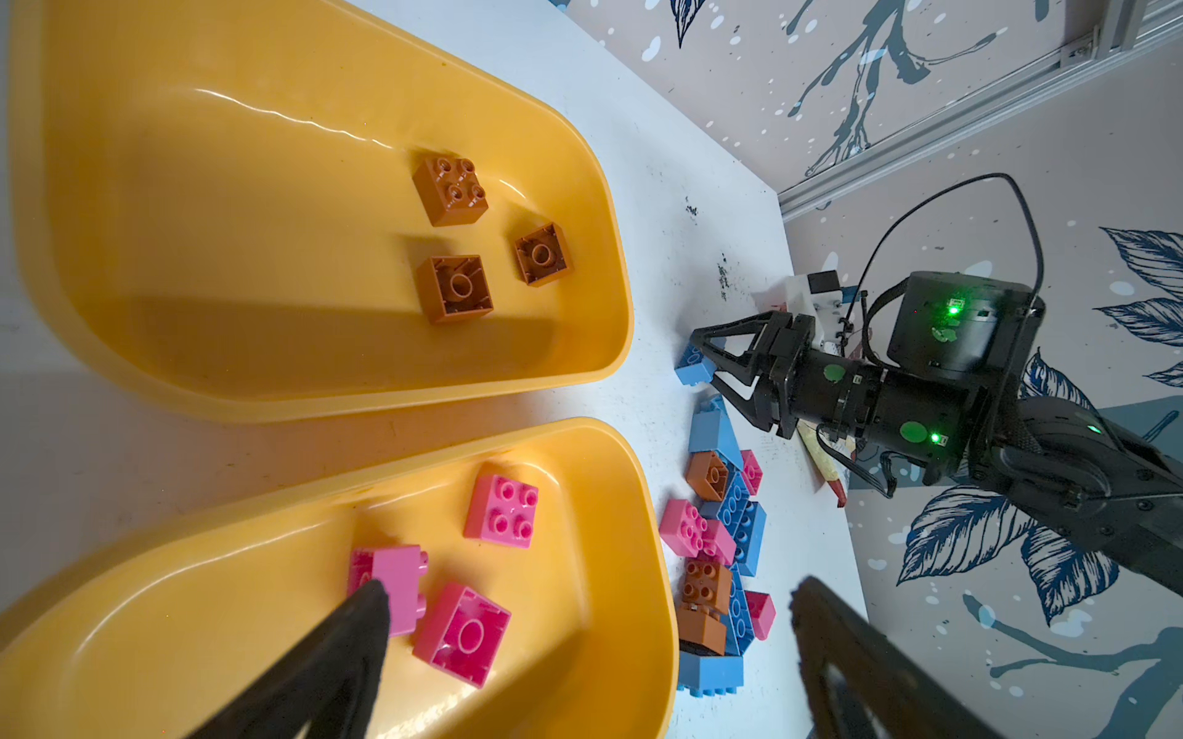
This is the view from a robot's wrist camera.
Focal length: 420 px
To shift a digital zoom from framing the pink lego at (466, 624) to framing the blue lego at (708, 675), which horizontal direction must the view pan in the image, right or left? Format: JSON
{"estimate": "right"}
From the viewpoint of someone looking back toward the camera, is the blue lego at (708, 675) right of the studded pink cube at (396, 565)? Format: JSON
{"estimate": "no"}
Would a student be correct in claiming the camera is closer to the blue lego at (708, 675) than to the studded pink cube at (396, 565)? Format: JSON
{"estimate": "no"}
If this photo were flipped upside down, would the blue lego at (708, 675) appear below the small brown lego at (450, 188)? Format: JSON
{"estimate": "no"}
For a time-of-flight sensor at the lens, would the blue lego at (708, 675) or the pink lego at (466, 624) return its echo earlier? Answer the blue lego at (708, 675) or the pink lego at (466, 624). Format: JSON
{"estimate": "the pink lego"}
